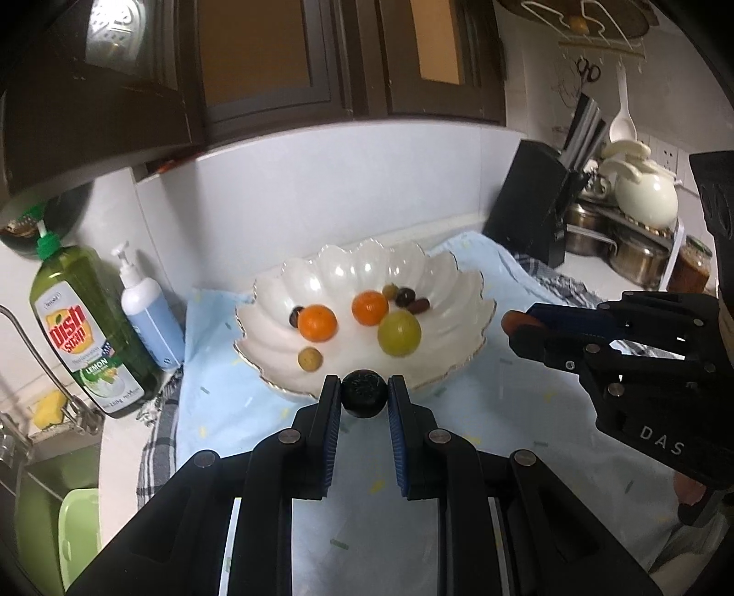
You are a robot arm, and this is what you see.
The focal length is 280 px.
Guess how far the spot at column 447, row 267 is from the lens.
36.1 cm
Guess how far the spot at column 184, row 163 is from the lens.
26.7 cm
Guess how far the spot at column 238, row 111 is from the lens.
36.8 cm
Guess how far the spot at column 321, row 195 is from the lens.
38.3 cm
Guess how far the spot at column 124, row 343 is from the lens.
24.7 cm
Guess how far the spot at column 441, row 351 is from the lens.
30.1 cm
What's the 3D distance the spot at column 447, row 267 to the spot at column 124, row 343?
42.6 cm
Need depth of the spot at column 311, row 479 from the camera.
6.9 cm
